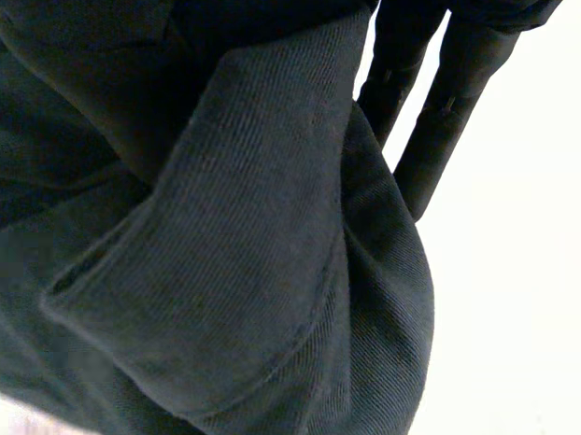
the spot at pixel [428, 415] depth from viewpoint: 19.8 in.
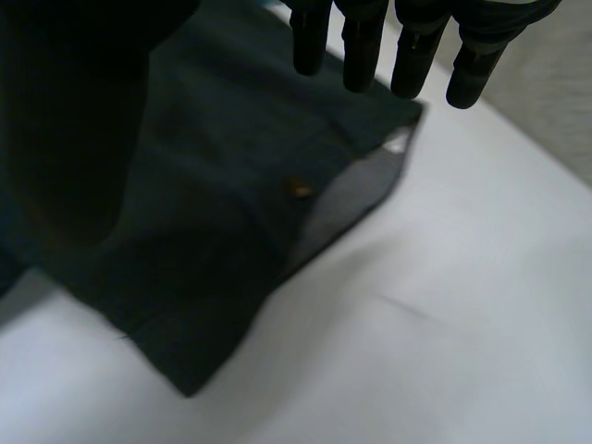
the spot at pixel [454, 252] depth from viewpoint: 11.7 in.
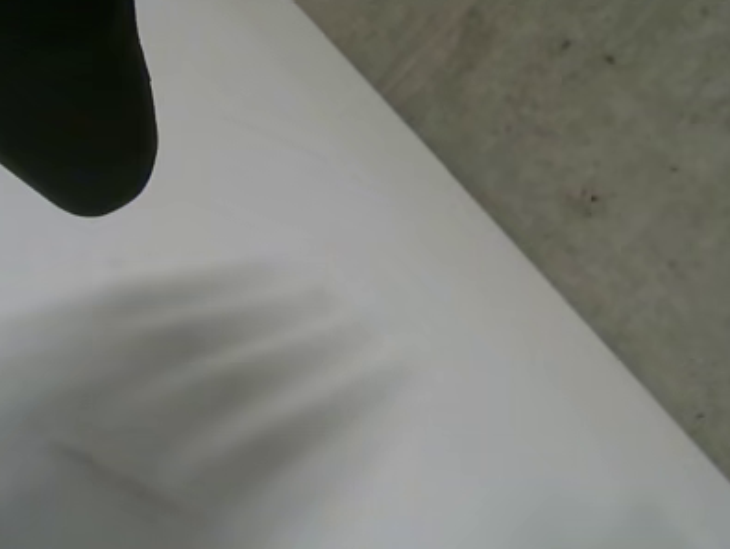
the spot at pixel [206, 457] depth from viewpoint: 9.3 in.
